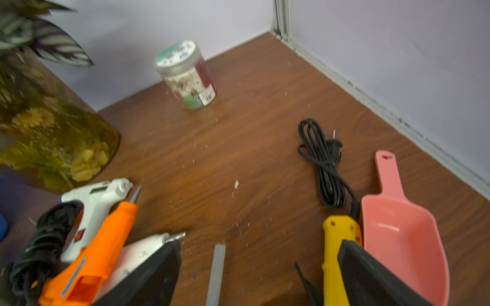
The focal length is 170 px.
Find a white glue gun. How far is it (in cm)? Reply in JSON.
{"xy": [97, 195], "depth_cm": 25.7}
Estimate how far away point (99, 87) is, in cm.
42.7
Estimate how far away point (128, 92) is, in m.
0.460
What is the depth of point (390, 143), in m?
0.229
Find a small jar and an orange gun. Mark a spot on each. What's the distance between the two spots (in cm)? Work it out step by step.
Small jar: at (181, 67), depth ≈ 29.4 cm
Orange gun: at (72, 289), depth ≈ 15.4 cm
Offset in the image plane ≈ 25.6 cm
Depth offset = 29.4 − 15.4 = 14.0 cm
Distance = √(offset in the image plane² + depth offset²) = √(25.6² + 14.0²) = 29.2 cm
